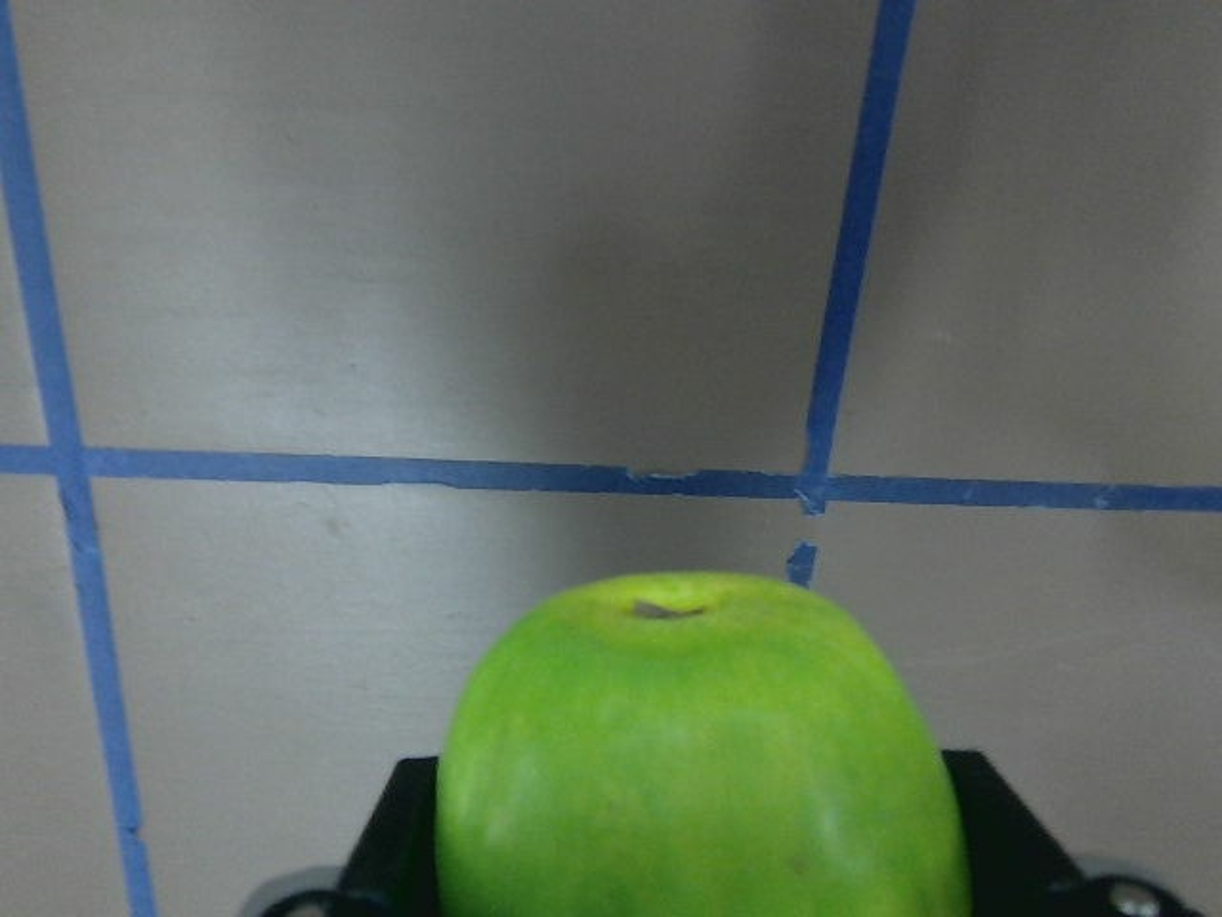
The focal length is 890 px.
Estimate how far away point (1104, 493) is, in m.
0.311
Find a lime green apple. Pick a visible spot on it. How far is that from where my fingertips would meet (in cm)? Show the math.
Where the fingertips would meet: at (684, 779), depth ≈ 16.0 cm
Lime green apple: at (676, 744), depth ≈ 13.2 cm
Forward = object depth - fingertip depth = 13.2 - 16.0 = -2.8 cm
Right of the fingertips ≈ -0.3 cm
Down from the fingertips ≈ -1.5 cm
Distance = sqrt(forward^2 + right^2 + down^2) = sqrt((-2.8)^2 + (-0.3)^2 + (-1.5)^2) = 3.2 cm
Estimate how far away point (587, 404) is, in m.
0.283
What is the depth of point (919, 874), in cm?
12.9
